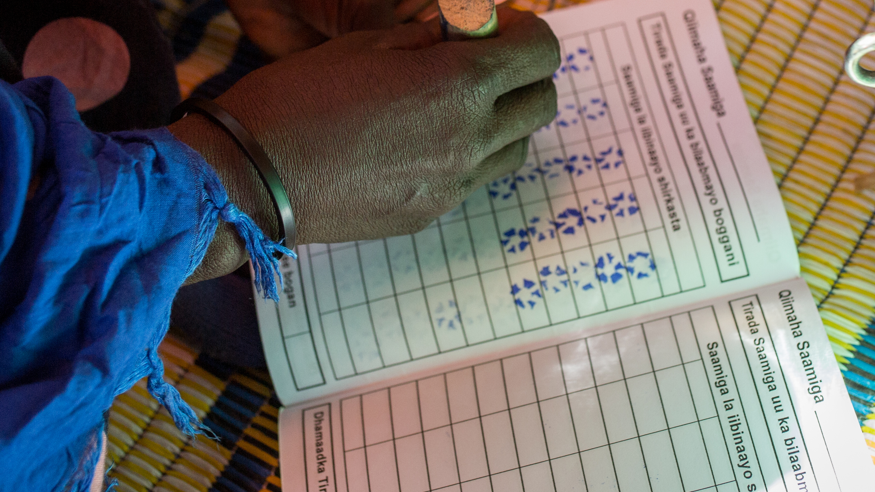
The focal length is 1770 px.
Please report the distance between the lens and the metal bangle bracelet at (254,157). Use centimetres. Close to 48.6 centimetres.
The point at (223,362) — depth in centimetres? 53.9 centimetres or so.
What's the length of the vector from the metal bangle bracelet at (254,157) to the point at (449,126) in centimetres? Looks like 5.5 centimetres.
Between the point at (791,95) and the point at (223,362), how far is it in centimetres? Approximately 19.8 centimetres.
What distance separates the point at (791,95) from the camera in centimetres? Somewhere near 57.2 centimetres.
